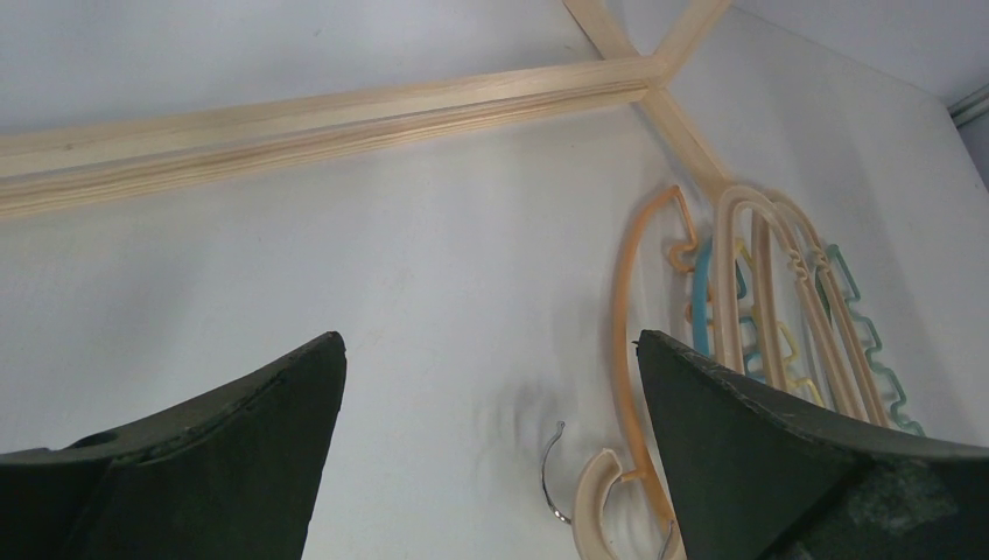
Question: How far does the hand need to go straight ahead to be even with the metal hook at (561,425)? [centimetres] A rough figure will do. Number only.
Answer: 4

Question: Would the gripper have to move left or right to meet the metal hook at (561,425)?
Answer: right

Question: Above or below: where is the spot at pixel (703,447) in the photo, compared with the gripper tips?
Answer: below

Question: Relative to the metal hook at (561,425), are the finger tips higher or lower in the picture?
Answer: higher

